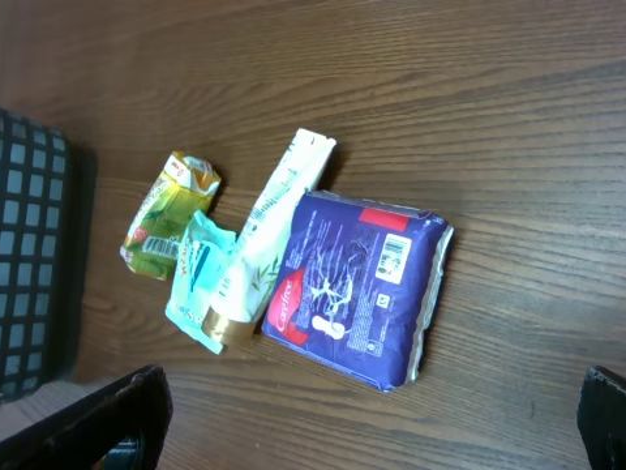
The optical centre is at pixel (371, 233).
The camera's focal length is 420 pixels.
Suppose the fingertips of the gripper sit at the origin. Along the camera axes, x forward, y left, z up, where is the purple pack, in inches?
8.3, 0.3, 0.1

